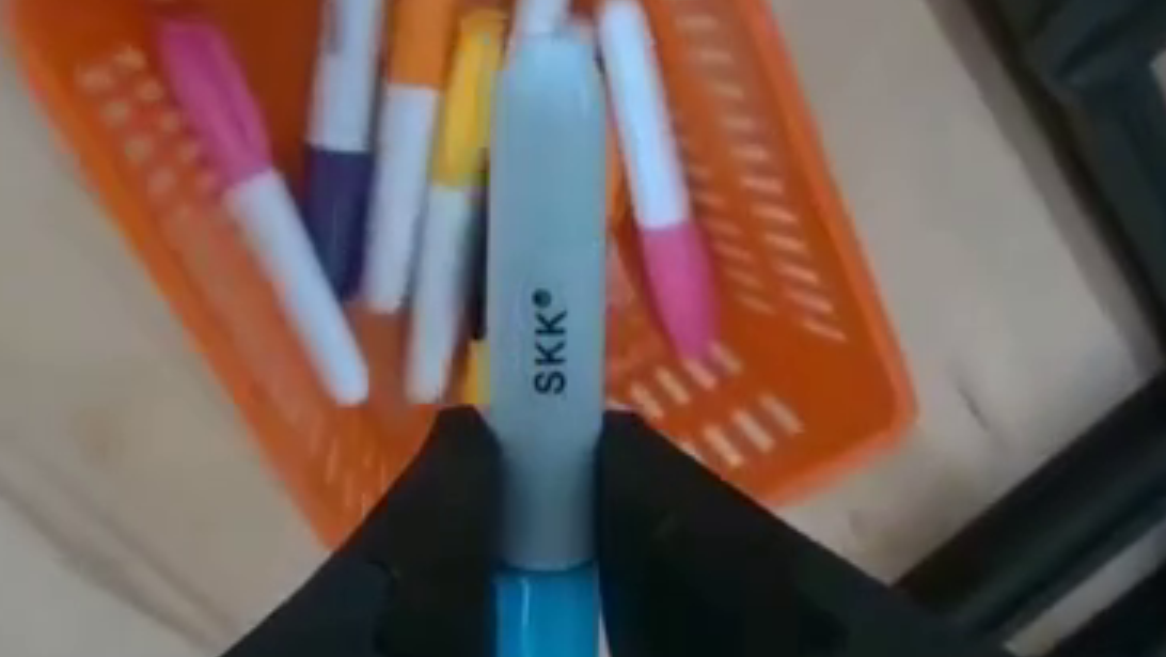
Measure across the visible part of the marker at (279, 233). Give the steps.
Real size: about 8.5 cm
Opposite edges: (178, 21), (358, 400)
Apparent size = sqrt((358 - 178)^2 + (400 - 21)^2) = 420 px
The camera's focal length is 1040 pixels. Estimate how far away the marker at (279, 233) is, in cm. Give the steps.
Depth = focal length * real size / apparent size = 1040 * 8.5 / 420 = 21.0 cm
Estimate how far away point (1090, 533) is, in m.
0.265
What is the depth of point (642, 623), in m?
0.085
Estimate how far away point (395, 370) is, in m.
0.237
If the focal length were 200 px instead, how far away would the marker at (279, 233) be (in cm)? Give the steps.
Depth = focal length * real size / apparent size = 200 * 8.5 / 420 = 4.0 cm
